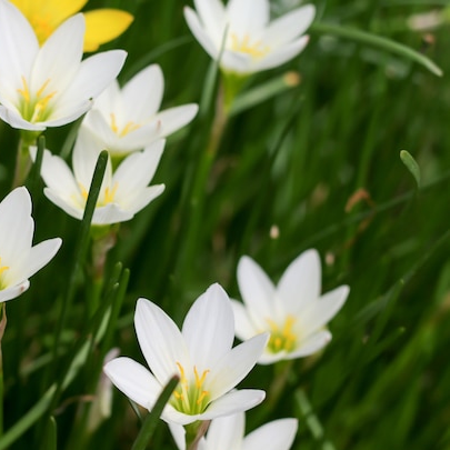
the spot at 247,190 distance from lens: 55.7 centimeters
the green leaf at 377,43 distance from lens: 41.9 centimeters
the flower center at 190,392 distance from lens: 34.2 centimeters
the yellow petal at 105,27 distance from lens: 39.6 centimeters
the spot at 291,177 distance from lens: 51.8 centimeters
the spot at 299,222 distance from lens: 50.7 centimeters
